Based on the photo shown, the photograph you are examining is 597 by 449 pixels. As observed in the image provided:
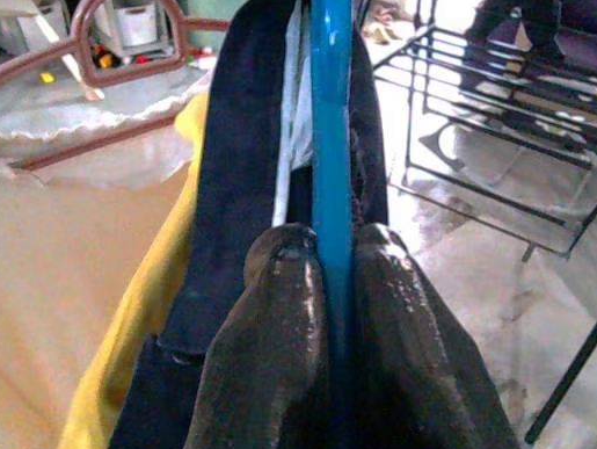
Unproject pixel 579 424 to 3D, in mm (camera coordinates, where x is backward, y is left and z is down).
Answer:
(-873, -532, 379)

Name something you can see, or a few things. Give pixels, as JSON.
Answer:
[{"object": "blue hanger", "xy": [332, 136]}]

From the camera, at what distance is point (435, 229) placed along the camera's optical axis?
128.8 cm

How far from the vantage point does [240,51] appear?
0.168 meters

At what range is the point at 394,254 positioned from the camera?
0.077 m

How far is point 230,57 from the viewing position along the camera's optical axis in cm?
16.8

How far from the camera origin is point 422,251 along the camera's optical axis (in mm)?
1225

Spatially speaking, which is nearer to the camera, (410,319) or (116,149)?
(410,319)

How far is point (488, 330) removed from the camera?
1.054m

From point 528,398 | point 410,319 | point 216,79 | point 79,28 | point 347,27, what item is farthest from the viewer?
point 528,398

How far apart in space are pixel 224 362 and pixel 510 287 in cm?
121.9

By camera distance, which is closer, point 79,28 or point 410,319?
point 410,319

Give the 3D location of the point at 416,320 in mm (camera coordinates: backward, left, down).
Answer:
(-64, -16, 13)

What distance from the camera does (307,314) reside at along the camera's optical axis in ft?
0.216

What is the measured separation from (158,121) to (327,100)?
0.992 ft

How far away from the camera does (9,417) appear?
0.274 metres

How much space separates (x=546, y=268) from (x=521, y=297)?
0.139m

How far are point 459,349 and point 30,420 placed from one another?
0.984ft
